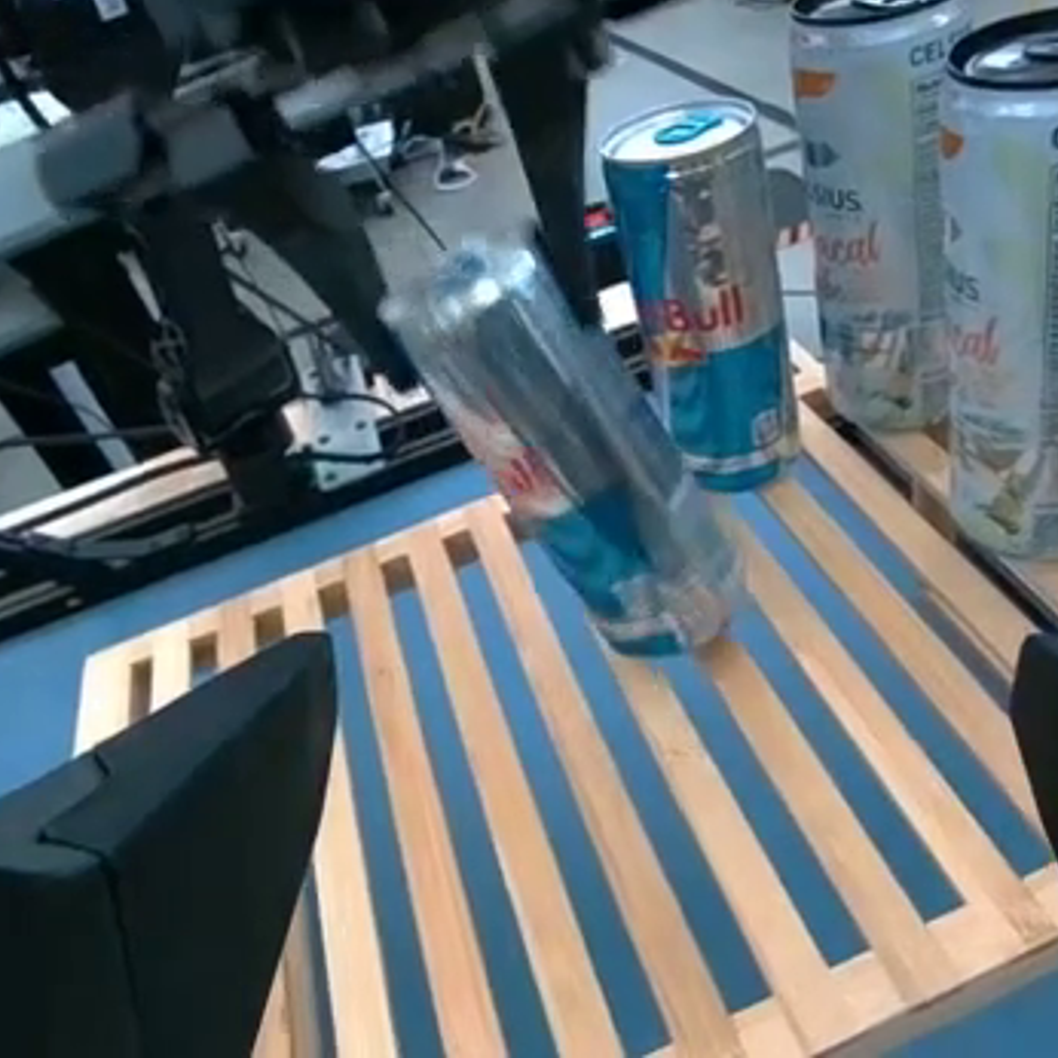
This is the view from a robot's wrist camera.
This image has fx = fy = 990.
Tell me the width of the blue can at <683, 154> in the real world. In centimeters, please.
~4.7 cm.
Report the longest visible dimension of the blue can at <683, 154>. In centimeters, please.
~13.9 cm.
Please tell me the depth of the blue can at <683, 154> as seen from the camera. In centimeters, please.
~30.6 cm.
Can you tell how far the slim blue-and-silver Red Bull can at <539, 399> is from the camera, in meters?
~0.253 m.
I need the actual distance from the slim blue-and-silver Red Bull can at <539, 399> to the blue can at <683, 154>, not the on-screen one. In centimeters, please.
~10.6 cm.
